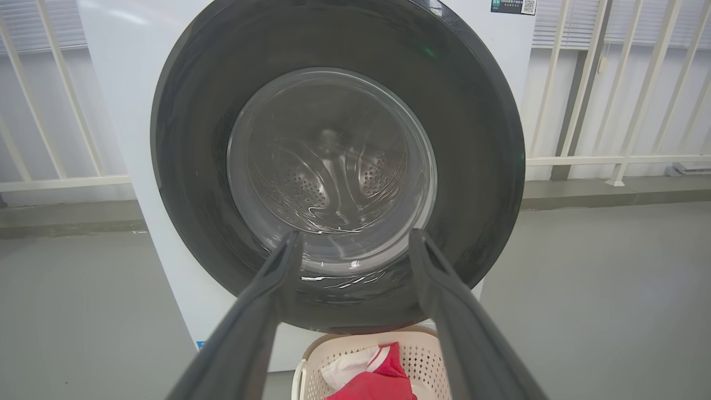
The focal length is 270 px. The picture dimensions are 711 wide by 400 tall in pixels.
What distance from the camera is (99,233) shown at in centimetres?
123.7

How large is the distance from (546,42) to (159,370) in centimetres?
187.5

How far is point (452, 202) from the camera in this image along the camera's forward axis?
15.07 inches

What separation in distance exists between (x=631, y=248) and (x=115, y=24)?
1.600m

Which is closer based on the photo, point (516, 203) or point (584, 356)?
point (516, 203)

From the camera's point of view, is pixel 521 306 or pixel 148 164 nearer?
pixel 148 164

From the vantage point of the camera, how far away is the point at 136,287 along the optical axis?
889 mm

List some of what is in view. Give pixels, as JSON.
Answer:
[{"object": "QR sticker", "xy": [514, 6]}]

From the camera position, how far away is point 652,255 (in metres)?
0.957

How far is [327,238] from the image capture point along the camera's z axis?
1.606 feet

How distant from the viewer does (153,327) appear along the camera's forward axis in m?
0.736

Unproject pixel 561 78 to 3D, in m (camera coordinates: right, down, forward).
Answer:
(1.039, -0.576, 1.315)

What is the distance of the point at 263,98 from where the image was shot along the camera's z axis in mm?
364

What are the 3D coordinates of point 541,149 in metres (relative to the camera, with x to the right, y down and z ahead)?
(1.029, -0.242, 1.462)

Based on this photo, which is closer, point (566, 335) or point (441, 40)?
point (441, 40)

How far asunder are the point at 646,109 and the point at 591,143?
27.3cm

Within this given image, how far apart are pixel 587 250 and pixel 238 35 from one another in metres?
1.317

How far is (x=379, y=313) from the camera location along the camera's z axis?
0.441m
